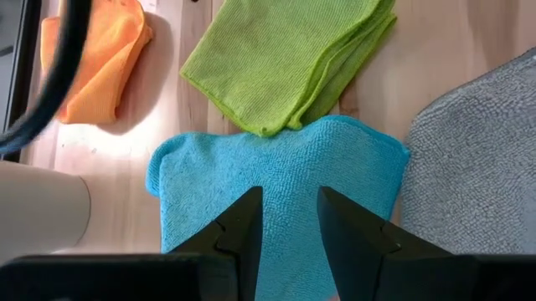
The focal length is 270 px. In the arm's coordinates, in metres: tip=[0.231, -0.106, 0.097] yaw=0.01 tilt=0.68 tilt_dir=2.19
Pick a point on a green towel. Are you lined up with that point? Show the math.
Green towel: at (283, 49)
Where the gripper would land if it went straight down: (344, 202)
Offset right in the image ≈ -0.034 m
Offset up in the image ≈ 0.119 m
Image right, in the arm's axes = (cos(yaw), sin(yaw)) = (cos(0.01), sin(0.01)) = (1.000, 0.010)
Image up, in the arm's axes = (-sin(yaw), cos(yaw)) = (-0.010, 1.000)
Move = offset right × image right + offset up × image up = -0.034 × (1.000, 0.010) + 0.119 × (-0.010, 1.000) = (-0.035, 0.119) m
Goal = tip + move = (0.231, -0.106) + (-0.035, 0.119) = (0.196, 0.013) m
Length of the move = √((-0.035)² + 0.119²) = 0.124 m
Lined up (within 0.02 m)? 0.124 ≥ 0.02, so no
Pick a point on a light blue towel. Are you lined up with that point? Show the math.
Light blue towel: at (337, 155)
Where the gripper would land if it went straight down: (344, 202)
Offset right in the image ≈ 0.006 m, ignoring height (the point only appears left of the landing spot because of the viewpoint)
Offset up in the image ≈ 0.029 m
Image right, in the arm's axes = (cos(yaw), sin(yaw)) = (cos(0.01), sin(0.01)) = (1.000, 0.010)
Image up, in the arm's axes = (-sin(yaw), cos(yaw)) = (-0.010, 1.000)
Move = offset right × image right + offset up × image up = 0.006 × (1.000, 0.010) + 0.029 × (-0.010, 1.000) = (0.006, 0.029) m
Goal = tip + move = (0.231, -0.106) + (0.006, 0.029) = (0.237, -0.077) m
Length of the move = √(0.006² + 0.029²) = 0.030 m
Lined up (within 0.02 m)? 0.030 ≥ 0.02, so no
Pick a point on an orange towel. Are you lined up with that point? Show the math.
Orange towel: at (120, 33)
Where the gripper would land if it went straight down: (344, 202)
Offset right in the image ≈ -0.239 m
Offset up in the image ≈ 0.196 m
Image right, in the arm's axes = (cos(yaw), sin(yaw)) = (cos(0.01), sin(0.01)) = (1.000, 0.010)
Image up, in the arm's axes = (-sin(yaw), cos(yaw)) = (-0.010, 1.000)
Move = offset right × image right + offset up × image up = -0.239 × (1.000, 0.010) + 0.196 × (-0.010, 1.000) = (-0.241, 0.194) m
Goal = tip + move = (0.231, -0.106) + (-0.241, 0.194) = (-0.010, 0.088) m
Length of the move = √((-0.241)² + 0.194²) = 0.309 m
Lined up (within 0.02 m)? 0.309 ≥ 0.02, so no
